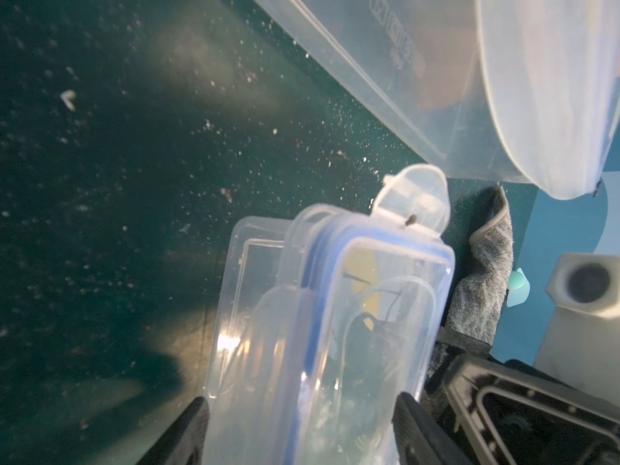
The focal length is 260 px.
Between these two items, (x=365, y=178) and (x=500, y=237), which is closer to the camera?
(x=365, y=178)

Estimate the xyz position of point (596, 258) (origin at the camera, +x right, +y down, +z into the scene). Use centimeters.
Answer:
(15.8, 1.4, 14.8)

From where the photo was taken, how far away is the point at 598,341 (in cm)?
13.8

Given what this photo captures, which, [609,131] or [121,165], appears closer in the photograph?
[121,165]

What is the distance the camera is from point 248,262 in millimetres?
105

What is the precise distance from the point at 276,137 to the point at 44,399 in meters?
0.106

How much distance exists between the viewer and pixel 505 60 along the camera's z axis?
0.069 m

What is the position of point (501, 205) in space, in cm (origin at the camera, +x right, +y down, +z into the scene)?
(20.4, -2.5, 28.8)

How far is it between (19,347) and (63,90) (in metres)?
0.061

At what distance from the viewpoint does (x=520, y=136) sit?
0.097 metres

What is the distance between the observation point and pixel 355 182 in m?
0.144

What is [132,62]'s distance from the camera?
0.072 meters

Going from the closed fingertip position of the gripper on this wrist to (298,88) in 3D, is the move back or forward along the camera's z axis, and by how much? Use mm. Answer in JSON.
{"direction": "forward", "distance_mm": 18}

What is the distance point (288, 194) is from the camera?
0.114 m

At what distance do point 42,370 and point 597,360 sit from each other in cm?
23.5

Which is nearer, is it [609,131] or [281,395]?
[281,395]

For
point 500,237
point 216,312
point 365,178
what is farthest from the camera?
point 500,237

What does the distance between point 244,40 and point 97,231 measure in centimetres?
7.3

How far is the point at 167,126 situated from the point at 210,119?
0.014 metres

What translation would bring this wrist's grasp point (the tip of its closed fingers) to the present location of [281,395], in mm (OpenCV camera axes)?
(-5, -14, -20)

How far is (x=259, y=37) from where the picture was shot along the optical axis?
0.095 metres

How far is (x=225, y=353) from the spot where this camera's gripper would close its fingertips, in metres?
0.036

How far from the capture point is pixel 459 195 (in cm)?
25.2

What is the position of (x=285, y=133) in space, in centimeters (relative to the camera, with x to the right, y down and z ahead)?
(-1.0, -3.7, 10.8)

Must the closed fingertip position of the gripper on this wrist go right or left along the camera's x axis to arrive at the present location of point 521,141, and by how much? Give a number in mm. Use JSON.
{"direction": "right", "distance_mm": 80}

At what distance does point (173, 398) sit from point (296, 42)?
0.135 metres

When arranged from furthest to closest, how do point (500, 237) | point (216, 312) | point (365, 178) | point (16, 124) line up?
point (500, 237) → point (365, 178) → point (216, 312) → point (16, 124)
